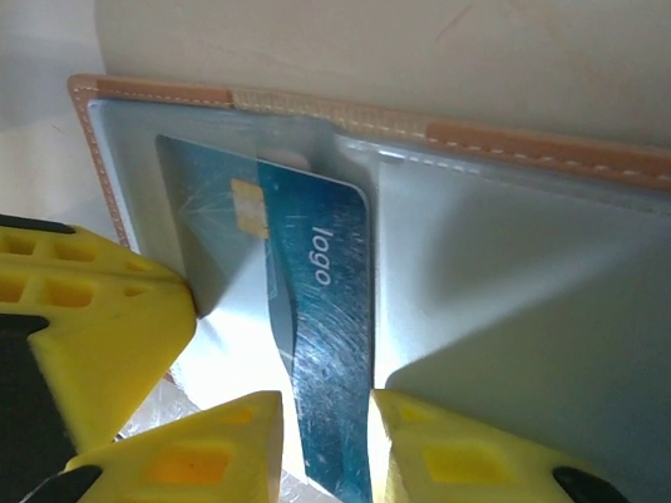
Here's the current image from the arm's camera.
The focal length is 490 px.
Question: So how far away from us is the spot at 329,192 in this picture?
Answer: I'd estimate 0.082 m.

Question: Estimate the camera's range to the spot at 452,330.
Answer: I'd estimate 0.079 m.

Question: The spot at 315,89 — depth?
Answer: The depth is 0.084 m.

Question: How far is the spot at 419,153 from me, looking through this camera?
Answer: Around 0.071 m.

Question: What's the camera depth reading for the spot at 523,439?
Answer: About 0.073 m from the camera.

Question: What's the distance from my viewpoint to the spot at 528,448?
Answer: I'd estimate 0.069 m.

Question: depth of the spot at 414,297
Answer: The depth is 0.081 m.

